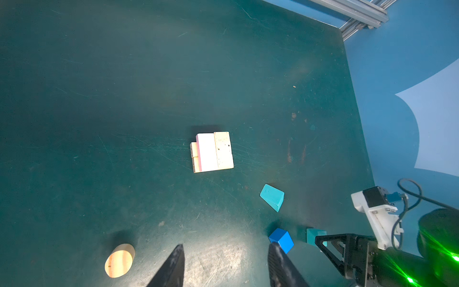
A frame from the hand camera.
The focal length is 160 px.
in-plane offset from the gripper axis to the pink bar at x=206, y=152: left: 3 cm, down: 3 cm
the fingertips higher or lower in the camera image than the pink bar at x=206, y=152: lower
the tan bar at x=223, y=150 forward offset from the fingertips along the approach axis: 20 cm
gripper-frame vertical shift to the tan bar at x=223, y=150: down: 3 cm
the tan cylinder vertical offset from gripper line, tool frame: down: 12 cm
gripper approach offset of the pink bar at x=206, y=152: 18 cm
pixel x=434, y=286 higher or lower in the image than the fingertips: lower
